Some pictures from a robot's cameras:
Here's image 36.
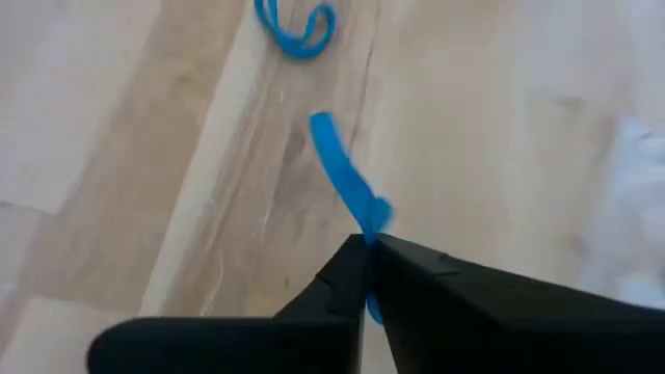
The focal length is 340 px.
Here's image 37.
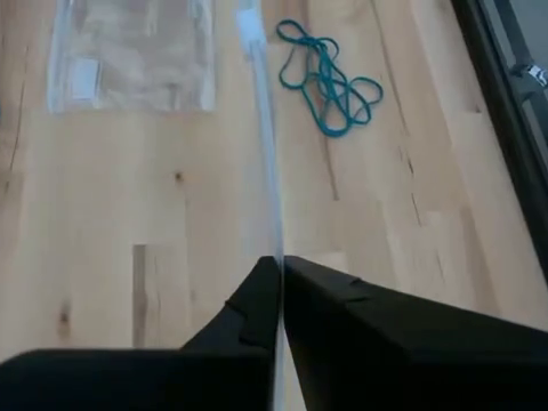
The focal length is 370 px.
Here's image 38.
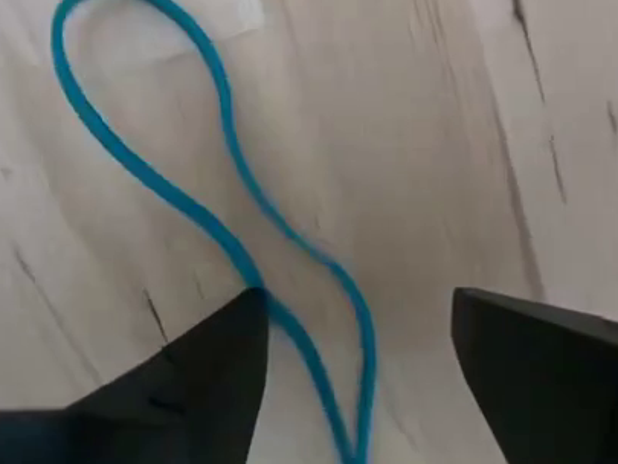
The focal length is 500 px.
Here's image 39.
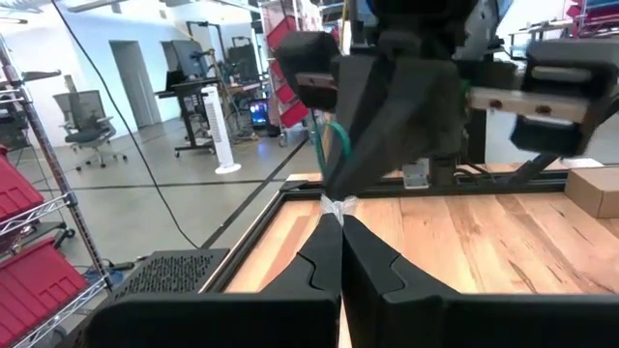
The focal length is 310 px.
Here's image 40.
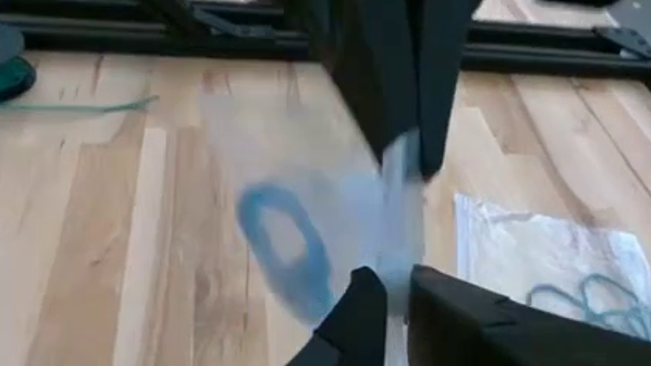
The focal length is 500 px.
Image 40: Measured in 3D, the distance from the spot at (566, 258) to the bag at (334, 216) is 7.1 inches.
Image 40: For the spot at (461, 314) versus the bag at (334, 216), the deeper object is the bag at (334, 216).
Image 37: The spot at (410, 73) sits 15.9 inches from the camera.
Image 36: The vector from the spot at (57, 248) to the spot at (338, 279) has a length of 5.6 inches.
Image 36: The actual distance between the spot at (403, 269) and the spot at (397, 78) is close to 5.9 inches.
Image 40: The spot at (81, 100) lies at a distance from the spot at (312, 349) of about 16.3 inches.
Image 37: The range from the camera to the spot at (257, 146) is 13.4 inches.
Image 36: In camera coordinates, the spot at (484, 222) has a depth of 7.2 inches.
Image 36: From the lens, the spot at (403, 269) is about 3.0 inches away.
